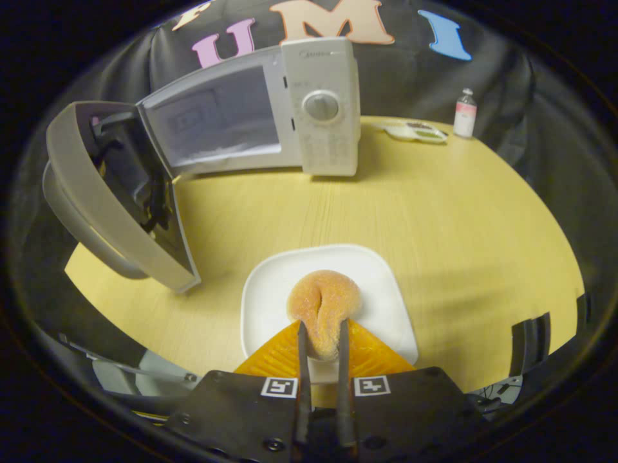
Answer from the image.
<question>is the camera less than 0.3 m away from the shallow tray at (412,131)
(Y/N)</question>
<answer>N</answer>
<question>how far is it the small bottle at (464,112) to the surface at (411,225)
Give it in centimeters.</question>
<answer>About 48.5 cm</answer>
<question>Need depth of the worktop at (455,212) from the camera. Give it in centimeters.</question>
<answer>About 22.9 cm</answer>
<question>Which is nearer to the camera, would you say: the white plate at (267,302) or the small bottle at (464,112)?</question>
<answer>The white plate</answer>
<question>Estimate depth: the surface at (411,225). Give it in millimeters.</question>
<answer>About 226 mm</answer>
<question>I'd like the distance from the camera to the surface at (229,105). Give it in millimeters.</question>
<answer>About 260 mm</answer>
